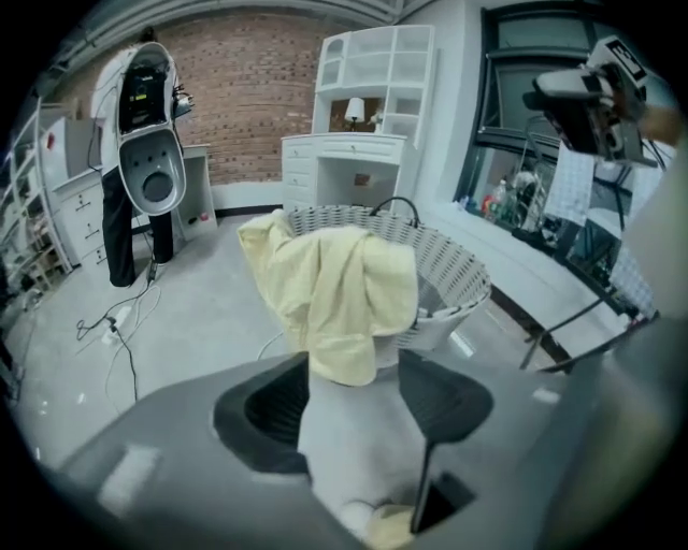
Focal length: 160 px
Query: Depth of the spot at column 234, row 248 from the viewer?
Result: Around 94.9 centimetres
Query: Depth of the spot at column 450, row 143 from the viewer?
Result: Around 88.6 centimetres
Query: Depth of the spot at column 226, row 228 from the viewer?
Result: Around 121.6 centimetres
Query: Depth of the spot at column 300, row 159 from the viewer?
Result: Around 103.3 centimetres
Query: Depth of the spot at column 306, row 179 from the viewer?
Result: Around 108.8 centimetres
